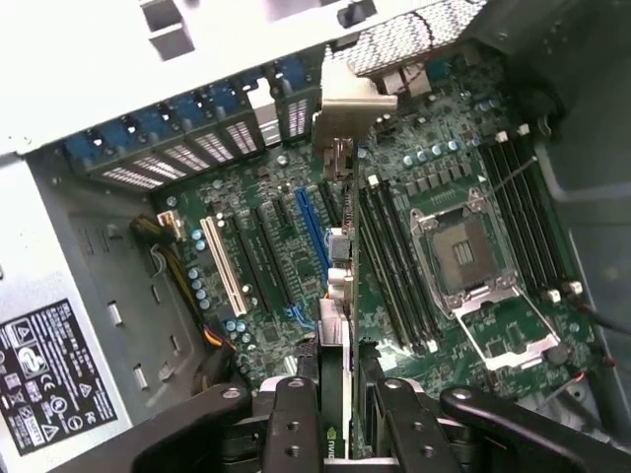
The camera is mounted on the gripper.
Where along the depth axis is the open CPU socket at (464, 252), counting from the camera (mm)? 341 mm.
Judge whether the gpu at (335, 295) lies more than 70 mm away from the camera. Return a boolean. True
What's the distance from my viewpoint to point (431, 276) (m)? 0.340 m.
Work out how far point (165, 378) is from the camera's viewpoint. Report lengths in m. 0.243 m.
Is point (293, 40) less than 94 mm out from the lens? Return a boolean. False
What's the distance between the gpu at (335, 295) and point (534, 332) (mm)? 276 mm.
